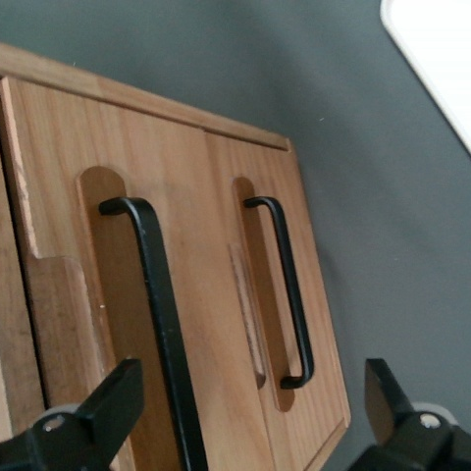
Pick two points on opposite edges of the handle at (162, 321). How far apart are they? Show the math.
Physical size ~ 13.4 cm
Endpoints: (122, 197), (203, 445)
Size in pixels = sqrt((203 - 122)**2 + (445 - 197)**2) = 261 px
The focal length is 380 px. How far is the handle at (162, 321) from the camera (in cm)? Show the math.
Depth = focal length * physical size / size in pixels = 380 * 13.4 / 261 = 19.5 cm
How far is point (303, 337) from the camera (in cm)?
33.6
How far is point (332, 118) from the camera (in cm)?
42.6
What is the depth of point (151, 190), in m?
0.245
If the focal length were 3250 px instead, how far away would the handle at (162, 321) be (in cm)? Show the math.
Depth = focal length * physical size / size in pixels = 3250 * 13.4 / 261 = 166.9 cm
